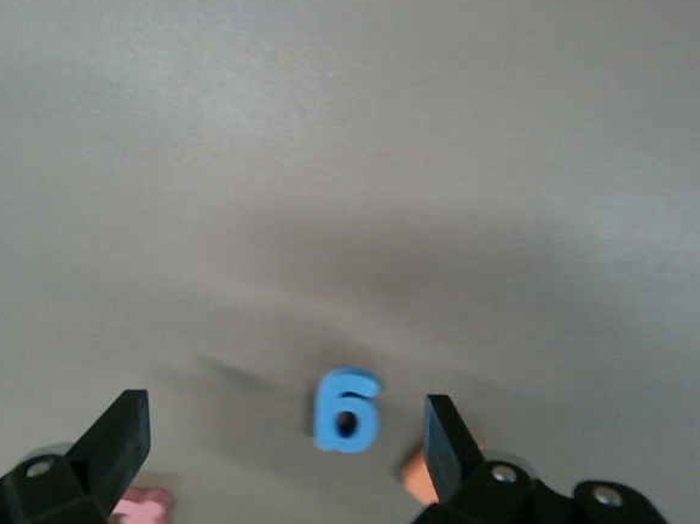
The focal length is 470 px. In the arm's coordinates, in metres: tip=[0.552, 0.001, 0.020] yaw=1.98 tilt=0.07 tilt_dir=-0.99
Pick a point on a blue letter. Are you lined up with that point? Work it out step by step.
Blue letter: at (346, 414)
Spot straight below the gripper: (296, 384)
Offset right in the picture ≈ 0.020 m
Offset up in the picture ≈ -0.012 m
Picture right, in the arm's axes = (cos(yaw), sin(yaw)) = (cos(1.98), sin(1.98)) = (-0.398, 0.917)
Picture up, in the arm's axes = (-sin(yaw), cos(yaw)) = (-0.917, -0.398)
Move = offset right × picture right + offset up × picture up = 0.020 × (-0.398, 0.917) + (-0.012) × (-0.917, -0.398) = (0.003, 0.023) m
Goal = tip + move = (0.552, 0.001) + (0.003, 0.023) = (0.555, 0.024) m
Distance to move = √(0.003² + 0.023²) = 0.023 m
Lined up (within 0.02 m)? 0.023 ≥ 0.02, so no
